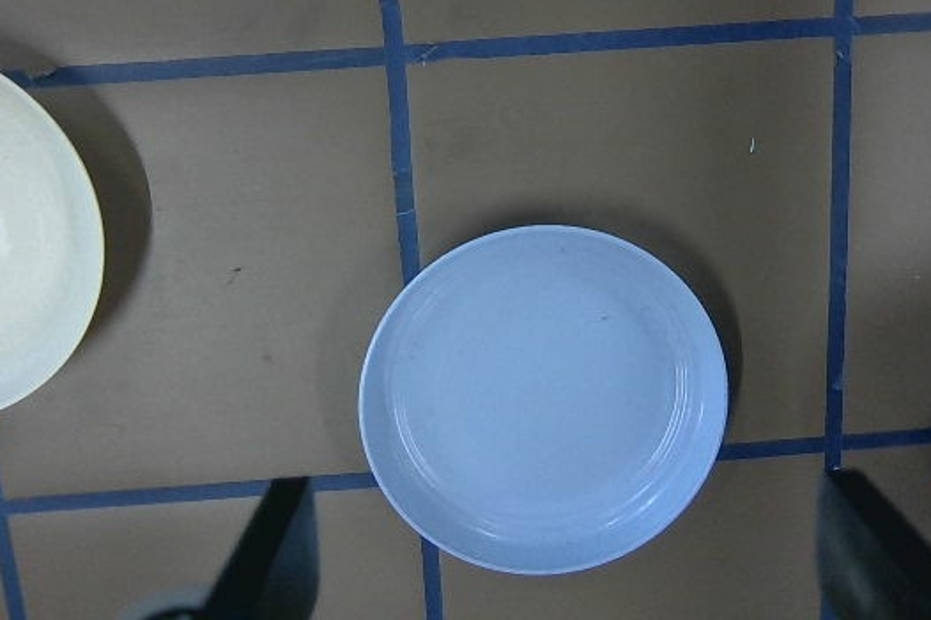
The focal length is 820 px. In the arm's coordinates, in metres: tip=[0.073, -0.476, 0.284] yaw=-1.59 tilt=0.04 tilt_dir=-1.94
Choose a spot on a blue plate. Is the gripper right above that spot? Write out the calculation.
Blue plate: at (544, 394)
Spot straight below the gripper: (503, 239)
Offset right in the image ≈ 0.022 m
Offset up in the image ≈ -0.094 m
Image right, in the arm's axes = (cos(yaw), sin(yaw)) = (cos(-1.59), sin(-1.59)) = (-0.019, -1.000)
Image up, in the arm's axes = (-sin(yaw), cos(yaw)) = (1.000, -0.019)
Move = offset right * image right + offset up * image up = 0.022 * (-0.019, -1.000) + (-0.094) * (1.000, -0.019) = (-0.094, -0.020) m
Target = tip + move = (0.073, -0.476) + (-0.094, -0.020) = (-0.021, -0.496) m
Length of the move = sqrt((-0.094)^2 + (-0.020)^2) = 0.096 m
Lined up (within 0.02 m)? 0.096 >= 0.02, so no
